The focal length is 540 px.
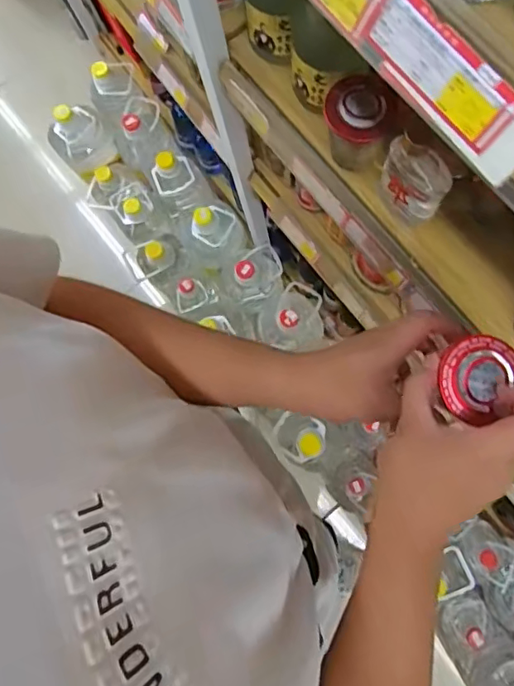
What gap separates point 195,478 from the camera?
13.46 inches

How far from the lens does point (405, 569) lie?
0.372 m

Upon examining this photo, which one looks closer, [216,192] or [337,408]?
[337,408]

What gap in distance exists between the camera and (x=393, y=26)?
0.263 metres

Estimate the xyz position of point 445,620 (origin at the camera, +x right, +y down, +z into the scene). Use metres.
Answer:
(0.409, 0.584, 1.223)

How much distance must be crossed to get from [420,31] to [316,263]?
627 millimetres

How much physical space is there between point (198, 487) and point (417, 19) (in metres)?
0.287

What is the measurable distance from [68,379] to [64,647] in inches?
4.71

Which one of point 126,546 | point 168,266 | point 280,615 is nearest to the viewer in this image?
point 126,546

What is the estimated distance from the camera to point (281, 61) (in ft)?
1.830

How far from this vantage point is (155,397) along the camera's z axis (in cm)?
36.7

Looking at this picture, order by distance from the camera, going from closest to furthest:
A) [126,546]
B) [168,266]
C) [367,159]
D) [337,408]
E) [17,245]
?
[126,546]
[17,245]
[337,408]
[367,159]
[168,266]

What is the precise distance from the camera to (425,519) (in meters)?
0.376

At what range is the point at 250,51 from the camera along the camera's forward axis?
1.895 ft

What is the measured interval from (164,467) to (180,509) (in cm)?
2.4

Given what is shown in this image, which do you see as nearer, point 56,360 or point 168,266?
point 56,360

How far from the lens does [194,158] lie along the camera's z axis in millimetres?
1493

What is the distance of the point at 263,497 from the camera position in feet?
1.316

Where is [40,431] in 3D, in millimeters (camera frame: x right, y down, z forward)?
(-89, 35, 245)

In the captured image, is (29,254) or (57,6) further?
(57,6)

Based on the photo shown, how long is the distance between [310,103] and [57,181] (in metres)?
2.342

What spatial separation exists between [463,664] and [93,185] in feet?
4.663

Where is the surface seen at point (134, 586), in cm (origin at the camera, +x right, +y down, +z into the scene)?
(-5.0, 9.9, 25.1)
